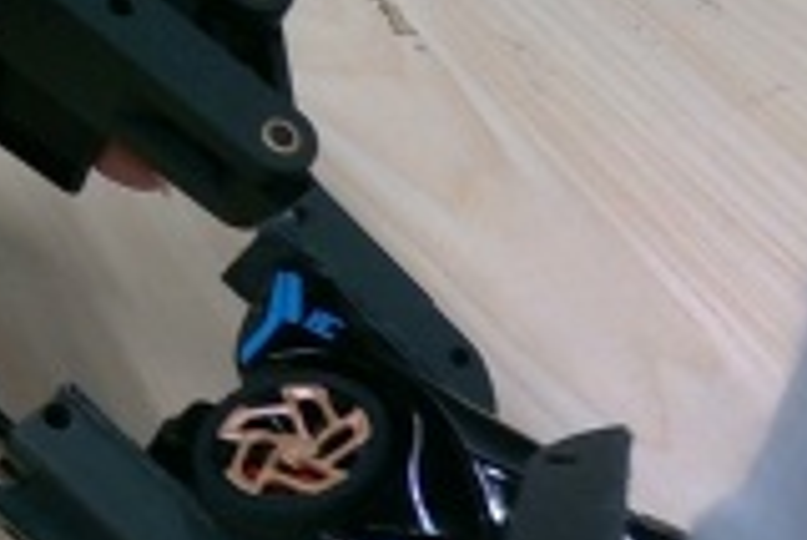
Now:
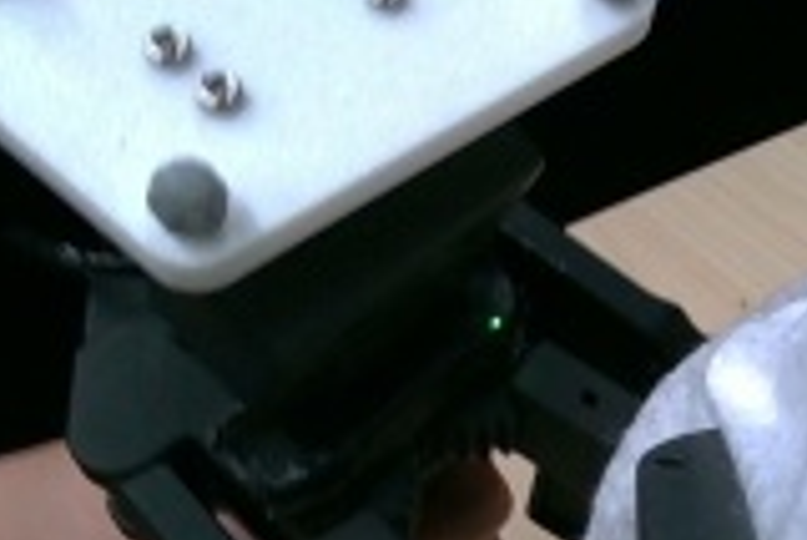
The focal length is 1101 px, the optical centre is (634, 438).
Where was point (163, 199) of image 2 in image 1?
moved
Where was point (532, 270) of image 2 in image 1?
out of view
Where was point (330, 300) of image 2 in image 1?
out of view
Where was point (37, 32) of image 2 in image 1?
out of view
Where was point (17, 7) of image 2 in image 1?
out of view
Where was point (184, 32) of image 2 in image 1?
out of view
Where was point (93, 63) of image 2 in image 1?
out of view
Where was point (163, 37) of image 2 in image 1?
out of view
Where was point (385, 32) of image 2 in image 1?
out of view
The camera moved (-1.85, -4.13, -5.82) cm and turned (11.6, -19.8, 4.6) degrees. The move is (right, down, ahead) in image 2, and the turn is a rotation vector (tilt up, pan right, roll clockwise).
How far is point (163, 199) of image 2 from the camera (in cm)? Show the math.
Match in image 1: it moved, so can't triangulate
Depth ~ 9.0 cm
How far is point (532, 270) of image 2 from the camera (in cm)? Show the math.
Match in image 1: out of view, so can't triangulate
Depth ~ 16.8 cm
